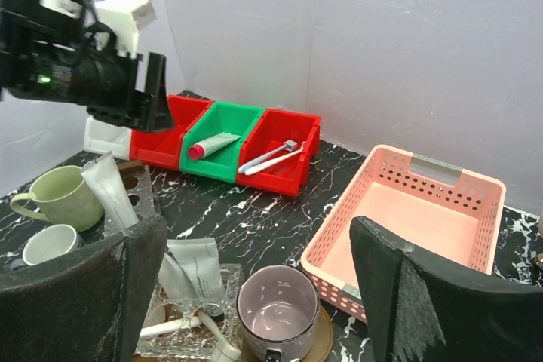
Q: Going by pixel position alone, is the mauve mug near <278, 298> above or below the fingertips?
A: below
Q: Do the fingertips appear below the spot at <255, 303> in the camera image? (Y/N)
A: N
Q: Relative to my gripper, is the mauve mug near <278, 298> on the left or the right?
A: right
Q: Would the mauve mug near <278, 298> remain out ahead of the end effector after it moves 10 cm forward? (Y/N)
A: N
